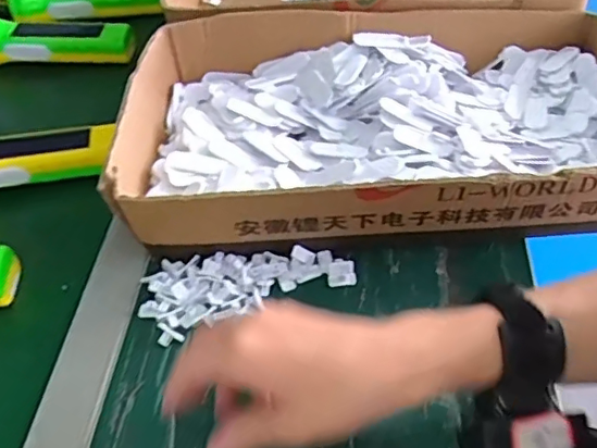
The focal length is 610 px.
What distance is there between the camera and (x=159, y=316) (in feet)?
1.48

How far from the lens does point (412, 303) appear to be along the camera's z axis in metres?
0.45

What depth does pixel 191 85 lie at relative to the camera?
593 mm

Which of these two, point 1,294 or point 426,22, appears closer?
point 1,294

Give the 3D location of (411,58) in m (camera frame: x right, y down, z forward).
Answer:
(0.104, -0.152, 0.542)

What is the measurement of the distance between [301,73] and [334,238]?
7.21 inches

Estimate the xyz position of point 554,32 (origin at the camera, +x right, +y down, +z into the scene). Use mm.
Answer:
(256, -193, 580)

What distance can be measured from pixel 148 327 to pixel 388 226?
187mm

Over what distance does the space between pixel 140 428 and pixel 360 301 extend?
6.62 inches

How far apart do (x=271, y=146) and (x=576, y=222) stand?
253 mm

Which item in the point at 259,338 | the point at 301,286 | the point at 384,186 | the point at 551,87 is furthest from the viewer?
the point at 551,87

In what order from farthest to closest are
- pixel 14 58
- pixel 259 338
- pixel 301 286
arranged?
pixel 14 58, pixel 301 286, pixel 259 338

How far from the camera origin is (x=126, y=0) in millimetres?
720

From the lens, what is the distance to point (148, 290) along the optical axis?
18.12 inches

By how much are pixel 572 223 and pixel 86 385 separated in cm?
37.1

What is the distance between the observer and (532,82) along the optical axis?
1.827 ft

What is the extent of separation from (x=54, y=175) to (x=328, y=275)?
26.2 cm

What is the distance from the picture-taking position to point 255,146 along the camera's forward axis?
20.04 inches

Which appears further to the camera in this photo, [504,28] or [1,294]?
[504,28]

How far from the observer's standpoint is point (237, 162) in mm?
497

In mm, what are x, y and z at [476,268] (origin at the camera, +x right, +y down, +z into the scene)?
(141, 35, 468)

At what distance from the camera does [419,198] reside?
42.3 centimetres

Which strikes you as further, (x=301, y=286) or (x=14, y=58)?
(x=14, y=58)
